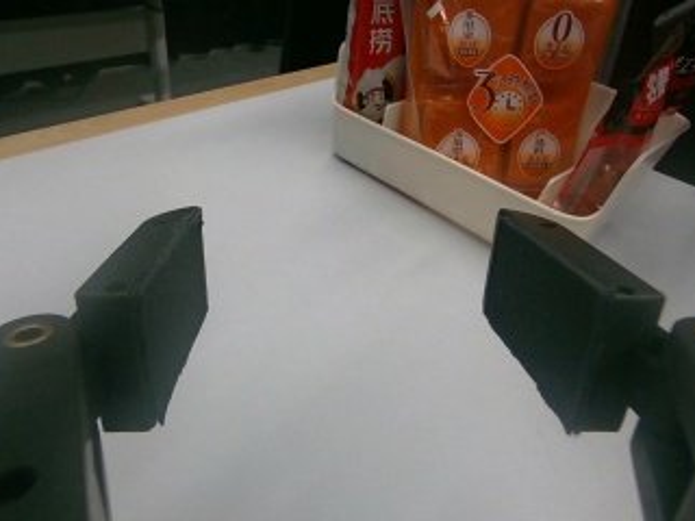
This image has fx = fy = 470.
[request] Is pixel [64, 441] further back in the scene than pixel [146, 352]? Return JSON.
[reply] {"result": false}
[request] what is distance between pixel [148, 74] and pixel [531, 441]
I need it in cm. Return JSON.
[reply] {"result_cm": 230.0}
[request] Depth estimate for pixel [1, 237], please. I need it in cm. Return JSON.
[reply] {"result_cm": 27.7}
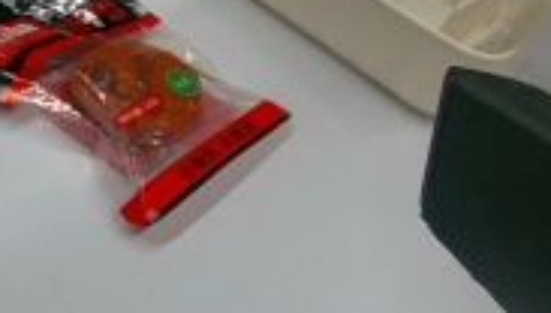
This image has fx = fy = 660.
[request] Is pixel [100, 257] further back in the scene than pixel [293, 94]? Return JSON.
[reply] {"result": false}
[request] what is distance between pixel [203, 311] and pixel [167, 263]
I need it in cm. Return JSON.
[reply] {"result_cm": 2.4}
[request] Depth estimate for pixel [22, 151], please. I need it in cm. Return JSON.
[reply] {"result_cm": 27.0}
